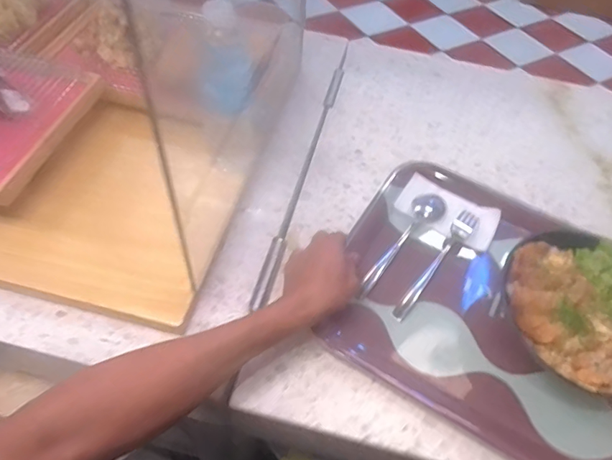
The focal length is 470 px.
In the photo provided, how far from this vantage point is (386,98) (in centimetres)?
81.1

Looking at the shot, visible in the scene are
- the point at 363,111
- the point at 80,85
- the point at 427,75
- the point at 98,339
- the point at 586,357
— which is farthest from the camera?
the point at 427,75

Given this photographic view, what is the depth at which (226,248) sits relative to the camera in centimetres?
58.9

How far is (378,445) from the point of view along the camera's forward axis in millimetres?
465

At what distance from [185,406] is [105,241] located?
239 millimetres

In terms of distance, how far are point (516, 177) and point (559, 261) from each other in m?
0.235

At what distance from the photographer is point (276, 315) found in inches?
17.82

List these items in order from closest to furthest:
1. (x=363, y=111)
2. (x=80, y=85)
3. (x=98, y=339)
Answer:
(x=98, y=339)
(x=80, y=85)
(x=363, y=111)

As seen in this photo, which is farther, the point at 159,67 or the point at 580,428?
the point at 159,67

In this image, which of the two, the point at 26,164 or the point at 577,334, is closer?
the point at 577,334

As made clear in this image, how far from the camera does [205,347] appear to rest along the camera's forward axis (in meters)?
0.425

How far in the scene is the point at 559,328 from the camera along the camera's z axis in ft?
1.522

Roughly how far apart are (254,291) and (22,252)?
0.267 m

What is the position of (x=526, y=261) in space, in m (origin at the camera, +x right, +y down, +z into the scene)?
(0.239, 0.035, 0.505)

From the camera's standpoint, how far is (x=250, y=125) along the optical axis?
71.8 centimetres

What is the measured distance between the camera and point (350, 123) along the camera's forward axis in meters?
0.760

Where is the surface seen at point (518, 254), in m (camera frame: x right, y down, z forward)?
(0.231, 0.026, 0.509)

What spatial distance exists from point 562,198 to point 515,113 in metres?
0.193

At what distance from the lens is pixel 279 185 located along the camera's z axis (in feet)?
2.155

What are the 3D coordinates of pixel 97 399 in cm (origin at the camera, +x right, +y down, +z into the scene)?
(-16.3, 13.3, 36.5)

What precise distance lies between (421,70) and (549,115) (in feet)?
0.784

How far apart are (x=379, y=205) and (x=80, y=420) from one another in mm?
427

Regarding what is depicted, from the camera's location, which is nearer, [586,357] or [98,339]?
[586,357]
